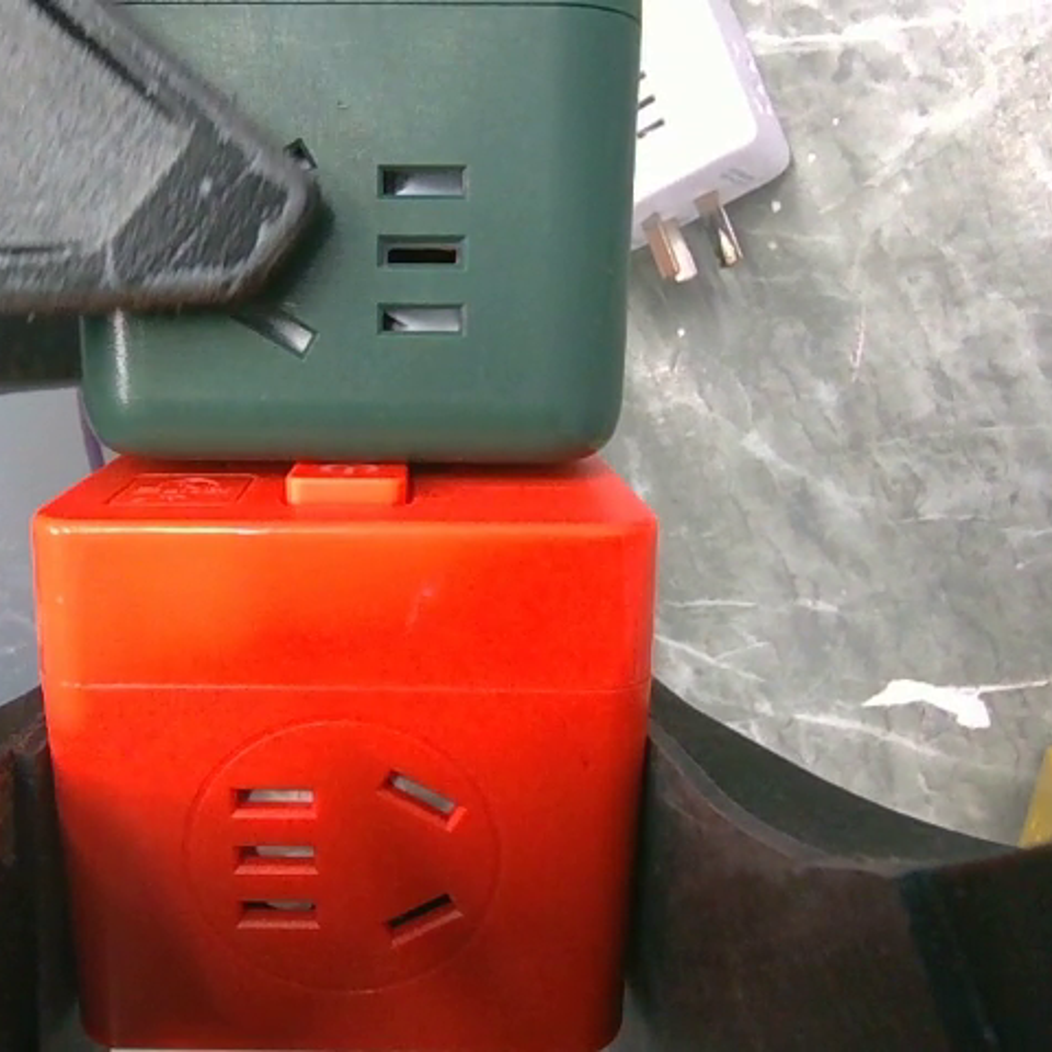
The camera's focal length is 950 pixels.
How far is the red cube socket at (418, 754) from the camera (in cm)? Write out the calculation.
Real size ~ 5.6 cm
Edge pixels: (52, 753), (640, 756)
Size in the image = sqrt((640 - 52)**2 + (756 - 753)**2) = 588 px
Depth = focal length * real size / size in the image = 950 * 5.6 / 588 = 9.0 cm
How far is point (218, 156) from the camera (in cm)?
8.0
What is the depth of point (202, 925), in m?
0.094
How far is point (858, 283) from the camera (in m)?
0.267
